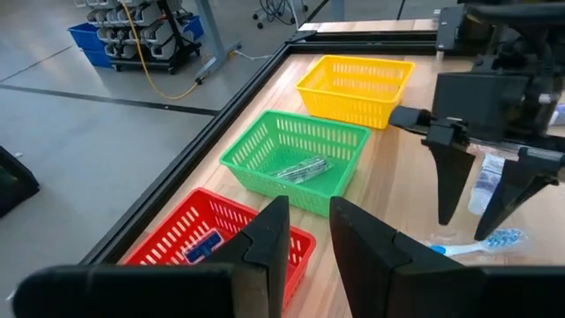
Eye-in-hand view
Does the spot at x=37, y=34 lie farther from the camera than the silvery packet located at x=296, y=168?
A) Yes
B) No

A) Yes

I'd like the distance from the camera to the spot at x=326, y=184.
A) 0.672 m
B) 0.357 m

B) 0.357 m

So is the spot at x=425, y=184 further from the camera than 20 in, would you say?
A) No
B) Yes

A) No

